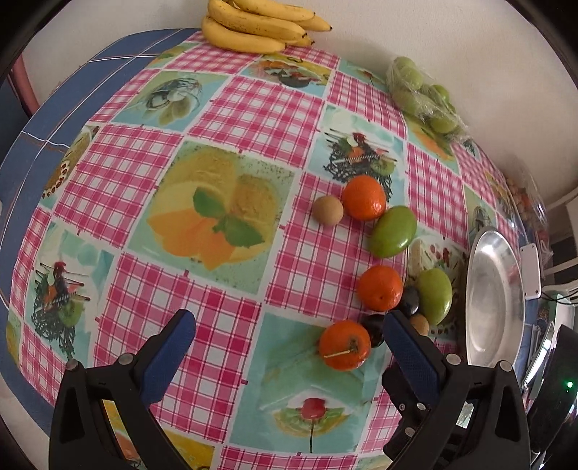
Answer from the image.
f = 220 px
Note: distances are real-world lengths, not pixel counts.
The vector from pixel (346, 393) to pixel (378, 412) has a length of 5 cm.
The vector from pixel (343, 188) to pixel (143, 210) has a length of 18 cm.
The vector from pixel (102, 178) to pixel (350, 128) has a length of 28 cm.
The distance from the camera to pixel (343, 188) is 20 cm.
Between pixel (350, 128) and pixel (143, 210), the object deeper in the scene is pixel (350, 128).
Pixel (346, 393) is at a depth of 15 cm.
Seen from the camera, pixel (102, 178) lies at a depth of 15 cm.
Pixel (113, 274) sits 14 cm from the camera.
